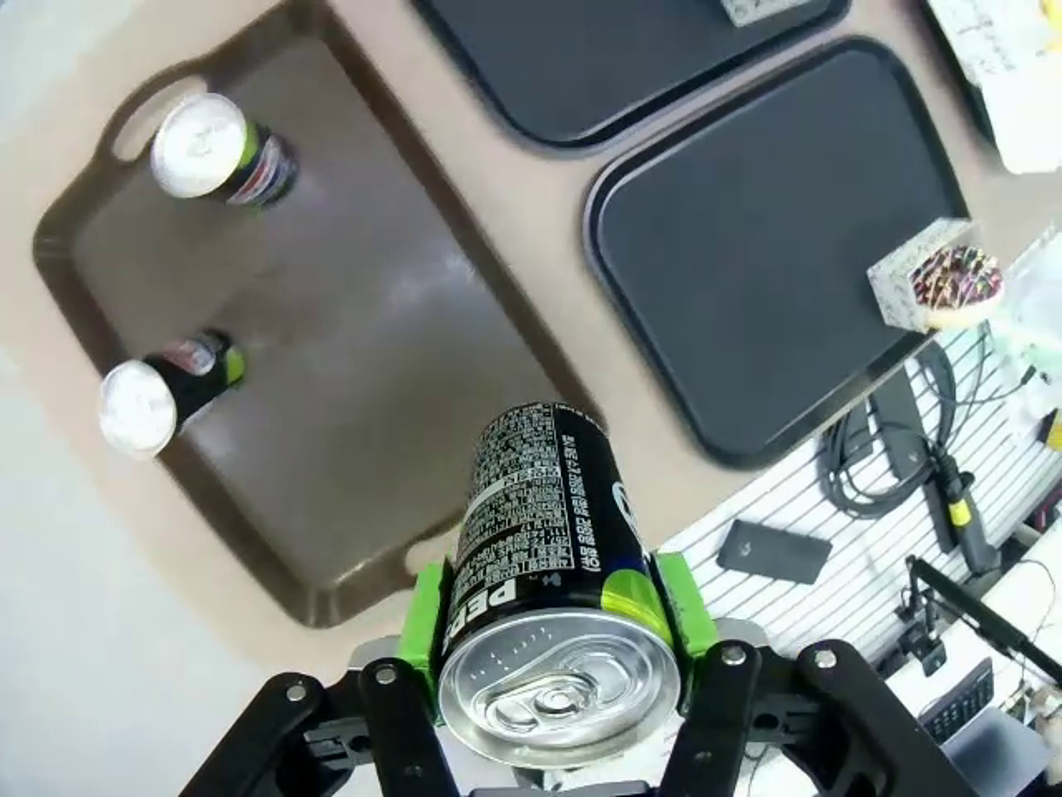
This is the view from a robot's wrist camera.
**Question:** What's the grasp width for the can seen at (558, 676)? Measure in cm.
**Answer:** Something like 4.4 centimeters.

